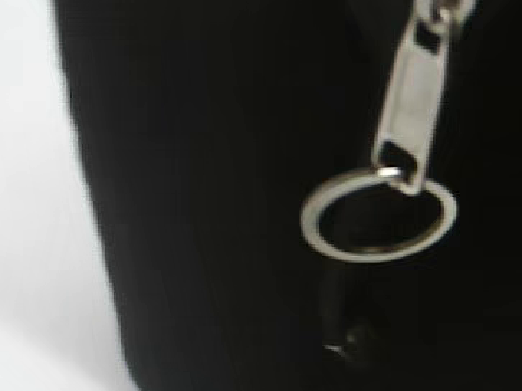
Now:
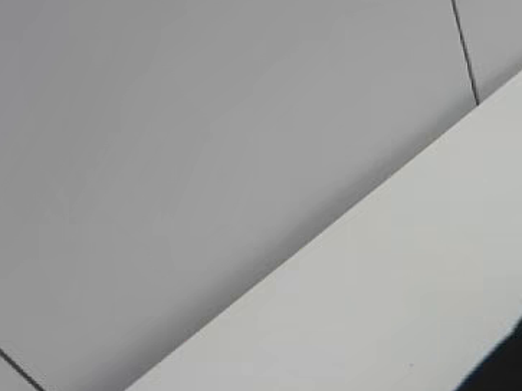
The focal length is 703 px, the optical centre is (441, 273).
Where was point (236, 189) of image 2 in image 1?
out of view
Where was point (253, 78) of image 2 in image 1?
out of view
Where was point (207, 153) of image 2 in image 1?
out of view
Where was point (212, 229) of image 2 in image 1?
out of view
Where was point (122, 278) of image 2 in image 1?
out of view
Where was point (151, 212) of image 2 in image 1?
out of view
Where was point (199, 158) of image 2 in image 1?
out of view
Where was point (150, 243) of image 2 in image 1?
out of view
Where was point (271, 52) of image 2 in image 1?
out of view
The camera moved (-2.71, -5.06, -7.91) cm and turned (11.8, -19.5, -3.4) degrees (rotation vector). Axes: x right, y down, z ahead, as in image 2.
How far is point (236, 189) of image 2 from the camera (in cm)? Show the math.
Same point in image 1: out of view, so can't triangulate
Depth ≈ 41.8 cm
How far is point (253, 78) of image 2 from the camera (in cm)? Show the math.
Same point in image 1: out of view, so can't triangulate
Depth ≈ 39.9 cm
